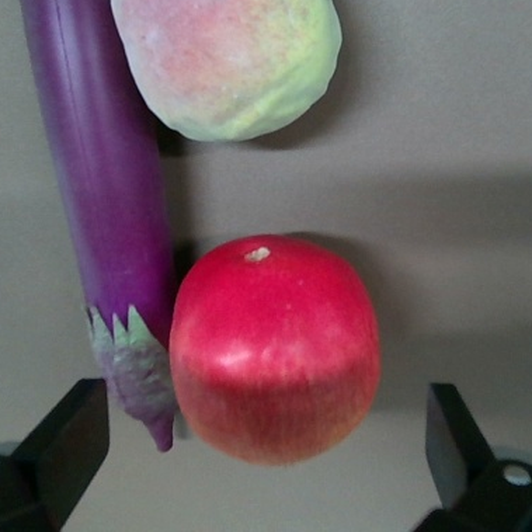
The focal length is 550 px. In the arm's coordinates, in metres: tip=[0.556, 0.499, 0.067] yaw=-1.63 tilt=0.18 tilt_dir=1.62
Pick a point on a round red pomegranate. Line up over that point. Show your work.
Round red pomegranate: at (274, 338)
Spot straight below the gripper: (272, 395)
Offset right in the picture ≈ 0.000 m
Offset up in the picture ≈ 0.017 m
Picture right, in the arm's axes = (cos(yaw), sin(yaw)) = (cos(-1.63), sin(-1.63)) = (-0.059, -0.998)
Picture up, in the arm's axes = (-sin(yaw), cos(yaw)) = (0.998, -0.059)
Move = offset right × picture right + offset up × picture up = 0.000 × (-0.059, -0.998) + 0.017 × (0.998, -0.059) = (0.017, -0.001) m
Target = tip + move = (0.556, 0.499) + (0.017, -0.001) = (0.573, 0.498) m
Length of the move = √(0.017² + (-0.001)²) = 0.017 m
Lined up before the move (within 0.02 m)? 0.017 < 0.02, so yes
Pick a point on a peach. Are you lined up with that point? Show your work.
Peach: at (228, 20)
Spot straight below the gripper: (272, 395)
Offset right in the picture ≈ -0.011 m
Offset up in the picture ≈ 0.110 m
Picture right, in the arm's axes = (cos(yaw), sin(yaw)) = (cos(-1.63), sin(-1.63)) = (-0.059, -0.998)
Picture up, in the arm's axes = (-sin(yaw), cos(yaw)) = (0.998, -0.059)
Move = offset right × picture right + offset up × picture up = -0.011 × (-0.059, -0.998) + 0.110 × (0.998, -0.059) = (0.110, 0.004) m
Target = tip + move = (0.556, 0.499) + (0.110, 0.004) = (0.666, 0.503) m
Length of the move = √(0.110² + 0.004²) = 0.110 m
Lined up (within 0.02 m)? 0.110 ≥ 0.02, so no
